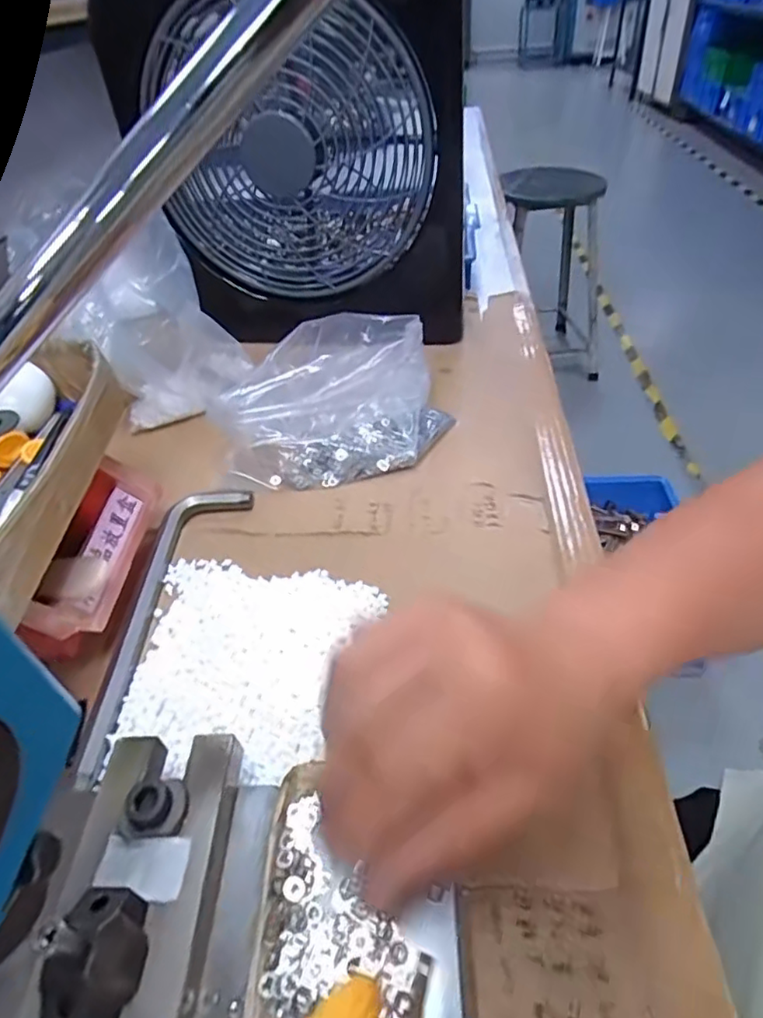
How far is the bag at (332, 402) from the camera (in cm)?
46.4
